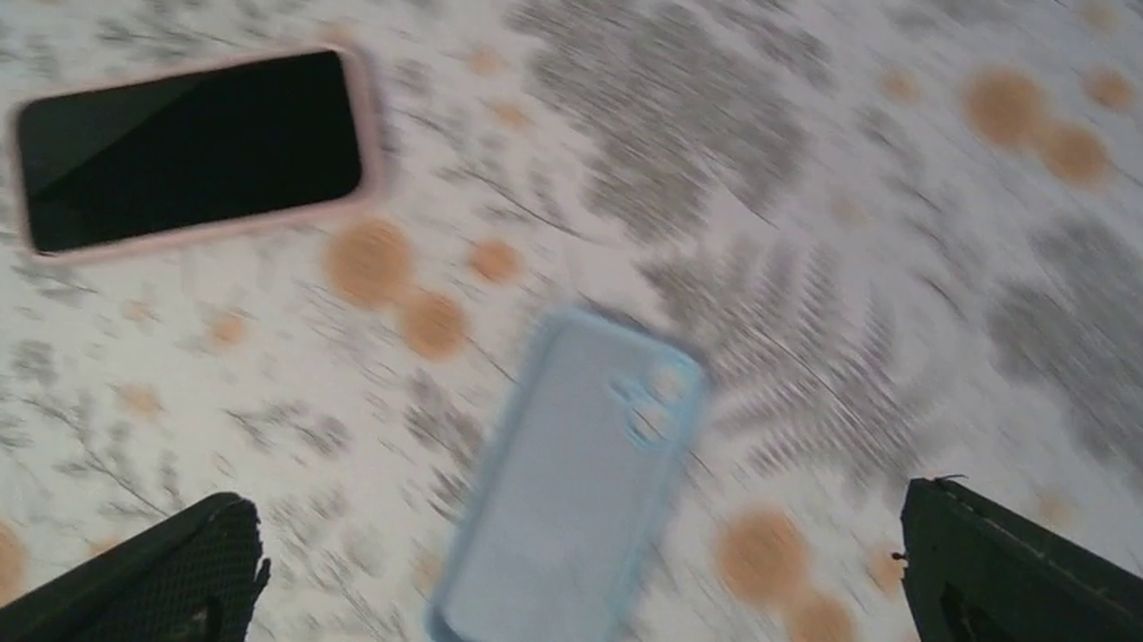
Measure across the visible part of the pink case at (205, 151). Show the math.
Real span ≈ 15.4 cm
Opposite edges: (13, 186), (377, 120)
Apparent span = √((377 - 13)² + (186 - 120)²) = 370 px
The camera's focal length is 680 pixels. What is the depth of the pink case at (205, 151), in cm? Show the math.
Depth = focal length · real span / apparent span = 680 · 15.4 / 370 = 28.3 cm
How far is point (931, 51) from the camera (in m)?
0.321
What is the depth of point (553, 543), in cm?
29.0
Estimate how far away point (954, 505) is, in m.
0.088
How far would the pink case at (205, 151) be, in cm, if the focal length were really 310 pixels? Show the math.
Depth = focal length · real span / apparent span = 310 · 15.4 / 370 = 12.9 cm
